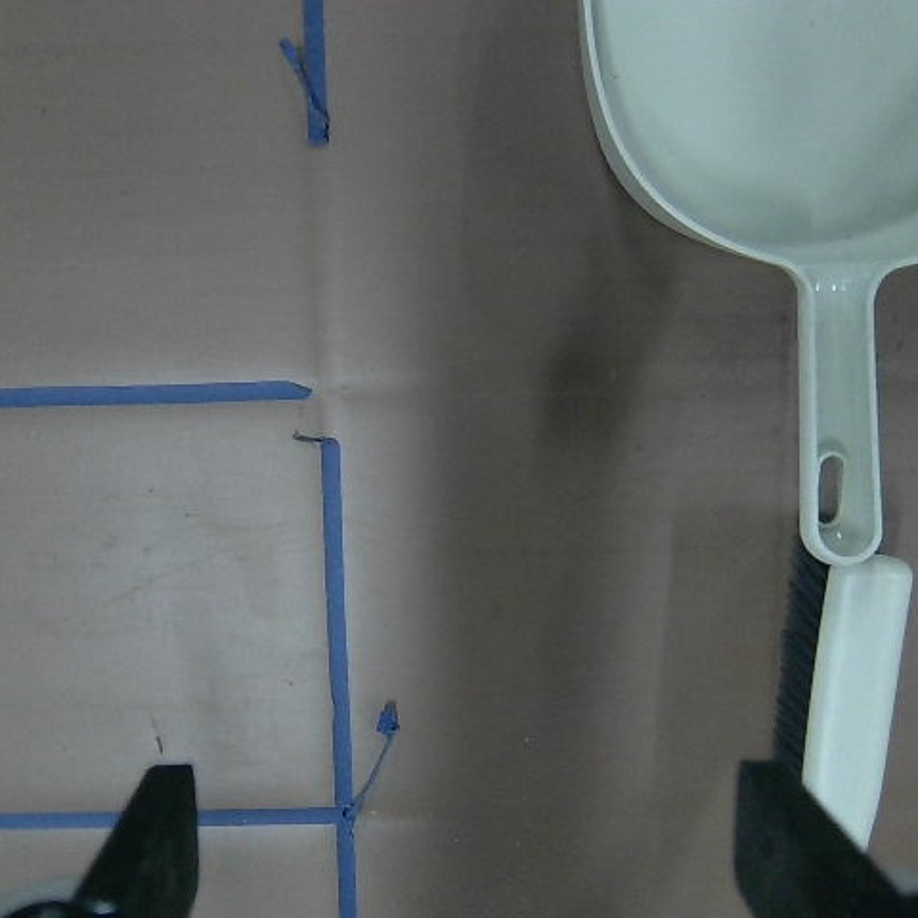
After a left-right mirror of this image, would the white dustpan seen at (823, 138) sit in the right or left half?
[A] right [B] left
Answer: [B] left
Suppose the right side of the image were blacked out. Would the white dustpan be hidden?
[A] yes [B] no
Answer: [A] yes
